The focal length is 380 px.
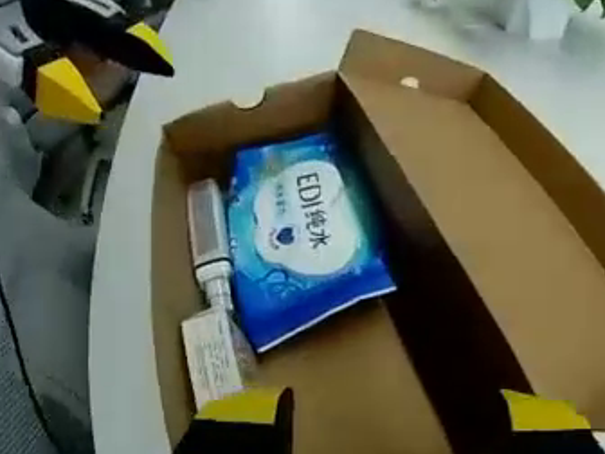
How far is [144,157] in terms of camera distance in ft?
1.385

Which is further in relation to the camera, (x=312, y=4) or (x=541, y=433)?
(x=312, y=4)

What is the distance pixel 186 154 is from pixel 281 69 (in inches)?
9.63

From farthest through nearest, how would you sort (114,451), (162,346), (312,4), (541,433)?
(312,4) > (114,451) > (162,346) > (541,433)

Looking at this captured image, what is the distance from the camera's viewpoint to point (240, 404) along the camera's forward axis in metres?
0.096

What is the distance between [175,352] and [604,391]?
0.725ft

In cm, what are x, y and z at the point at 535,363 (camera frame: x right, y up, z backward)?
(9.8, -6.1, -13.5)

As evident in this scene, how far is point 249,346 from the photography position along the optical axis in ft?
0.780

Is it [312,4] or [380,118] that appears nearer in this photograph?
[380,118]

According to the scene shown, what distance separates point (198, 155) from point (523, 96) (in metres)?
0.374

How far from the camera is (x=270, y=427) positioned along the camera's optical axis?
0.281 feet

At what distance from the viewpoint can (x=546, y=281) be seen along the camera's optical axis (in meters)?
0.180

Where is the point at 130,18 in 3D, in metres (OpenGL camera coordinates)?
(-0.131, 0.141, -0.222)

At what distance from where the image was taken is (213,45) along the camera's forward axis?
0.595m

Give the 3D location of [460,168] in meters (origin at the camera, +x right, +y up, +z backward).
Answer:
(0.106, 0.040, -0.240)

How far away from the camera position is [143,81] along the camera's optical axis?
0.560m

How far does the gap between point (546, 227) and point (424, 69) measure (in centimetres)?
18.4

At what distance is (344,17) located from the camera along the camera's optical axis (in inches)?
23.33

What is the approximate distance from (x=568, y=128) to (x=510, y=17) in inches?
10.68

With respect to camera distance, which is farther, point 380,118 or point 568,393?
point 380,118

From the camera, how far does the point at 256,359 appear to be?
24.2 centimetres

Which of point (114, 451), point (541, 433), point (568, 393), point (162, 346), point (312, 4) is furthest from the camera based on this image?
point (312, 4)

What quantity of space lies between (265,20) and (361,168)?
50.1 centimetres
